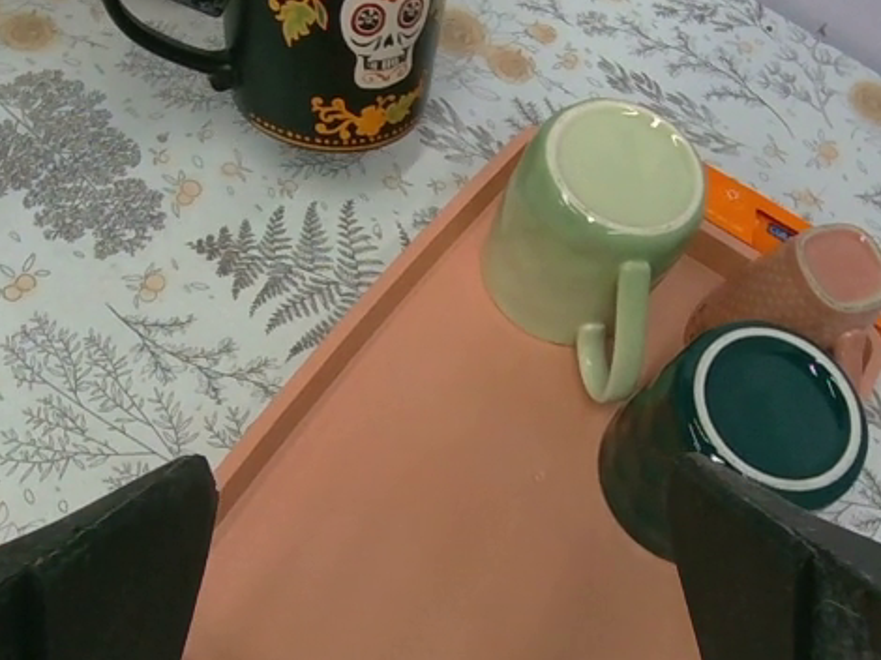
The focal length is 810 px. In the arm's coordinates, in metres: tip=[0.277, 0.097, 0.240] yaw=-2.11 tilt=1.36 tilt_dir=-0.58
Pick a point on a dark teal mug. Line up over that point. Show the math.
Dark teal mug: pixel (752, 402)
Going straight down, the gripper lands at: (358, 651)
Error right in the picture ≈ 0.143 m
Error up in the picture ≈ 0.082 m
Picture right, in the arm's axes = (cos(yaw), sin(yaw)) = (cos(-2.11), sin(-2.11)) = (-0.513, -0.858)
Picture up, in the arm's axes = (-sin(yaw), cos(yaw)) = (0.858, -0.513)
Move = error right × picture right + error up × picture up = 0.143 × (-0.513, -0.858) + 0.082 × (0.858, -0.513) = (-0.003, -0.165) m
New position = tip + move = (0.277, 0.097) + (-0.003, -0.165) = (0.274, -0.068) m
Distance to move = √((-0.003)² + (-0.165)²) = 0.165 m
Lined up already (within 0.02 m)? 0.165 ≥ 0.02, so no
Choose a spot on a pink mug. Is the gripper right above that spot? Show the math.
Pink mug: pixel (812, 287)
Going straight down, the gripper lands at: (358, 651)
Error right in the picture ≈ 0.179 m
Error up in the picture ≈ 0.135 m
Picture right, in the arm's axes = (cos(yaw), sin(yaw)) = (cos(-2.11), sin(-2.11)) = (-0.513, -0.858)
Picture up, in the arm's axes = (-sin(yaw), cos(yaw)) = (0.858, -0.513)
Move = error right × picture right + error up × picture up = 0.179 × (-0.513, -0.858) + 0.135 × (0.858, -0.513) = (0.024, -0.223) m
New position = tip + move = (0.277, 0.097) + (0.024, -0.223) = (0.301, -0.126) m
Distance to move = √(0.024² + (-0.223)²) = 0.224 m
Lined up (within 0.02 m)? 0.224 ≥ 0.02, so no
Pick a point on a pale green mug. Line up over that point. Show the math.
Pale green mug: pixel (597, 222)
Going straight down, the gripper lands at: (358, 651)
Error right in the picture ≈ 0.085 m
Error up in the picture ≈ 0.156 m
Picture right, in the arm's axes = (cos(yaw), sin(yaw)) = (cos(-2.11), sin(-2.11)) = (-0.513, -0.858)
Picture up, in the arm's axes = (-sin(yaw), cos(yaw)) = (0.858, -0.513)
Move = error right × picture right + error up × picture up = 0.085 × (-0.513, -0.858) + 0.156 × (0.858, -0.513) = (0.090, -0.153) m
New position = tip + move = (0.277, 0.097) + (0.090, -0.153) = (0.367, -0.056) m
Distance to move = √(0.090² + (-0.153)²) = 0.178 m
Lined up already (within 0.02 m)? 0.178 ≥ 0.02, so no
